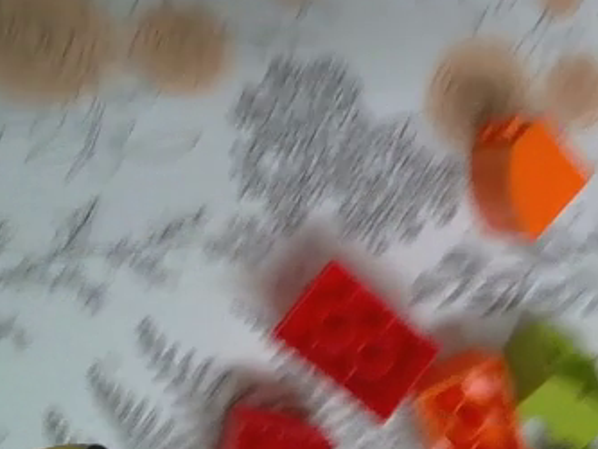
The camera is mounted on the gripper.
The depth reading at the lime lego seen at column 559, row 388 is twenty-two centimetres.
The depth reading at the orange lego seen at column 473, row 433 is twenty-three centimetres.
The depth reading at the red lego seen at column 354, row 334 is twenty-two centimetres.
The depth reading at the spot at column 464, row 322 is twenty-five centimetres.
